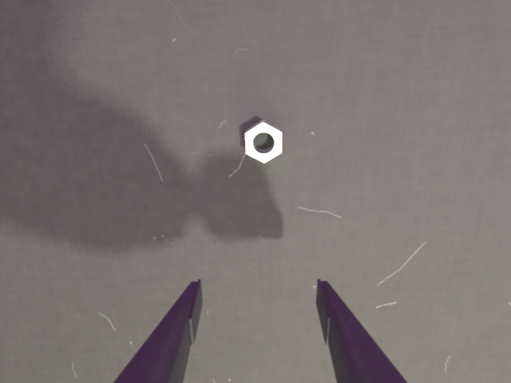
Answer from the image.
the nut @ [263, 152] vertical offset from gripper line, gripper frame - 5 cm up
left or right from the gripper to the spot at pixel [45, 134] - left
Cam view up-or-down from the tool axis for the spot at pixel [101, 102] - up
move to the spot at pixel [395, 350] in tool frame - 8 cm right, 8 cm down, 4 cm forward
fingertip-to-spot at pixel [101, 102] lateral offset - 7 cm left
remaining stroke from the fingertips to the nut @ [263, 152] - 4 cm
